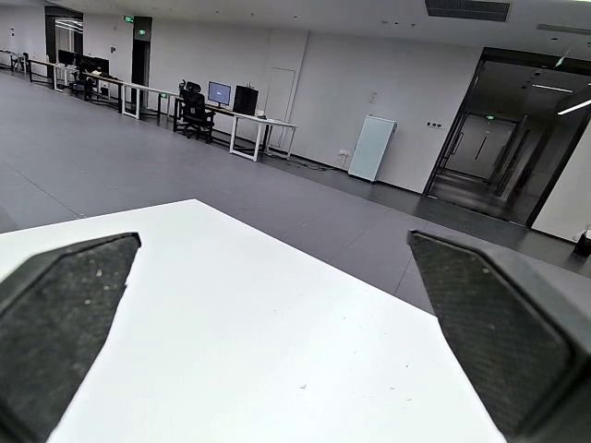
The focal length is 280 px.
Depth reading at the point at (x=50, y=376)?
Approximately 6.1 cm.
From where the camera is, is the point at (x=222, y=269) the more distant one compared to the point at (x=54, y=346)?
Yes.
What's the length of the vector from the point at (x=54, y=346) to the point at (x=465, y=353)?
Approximately 9.9 cm.
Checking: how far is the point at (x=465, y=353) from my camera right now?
Approximately 7.2 cm.
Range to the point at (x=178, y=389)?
Approximately 24.0 cm.
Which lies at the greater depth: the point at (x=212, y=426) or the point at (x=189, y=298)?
The point at (x=189, y=298).
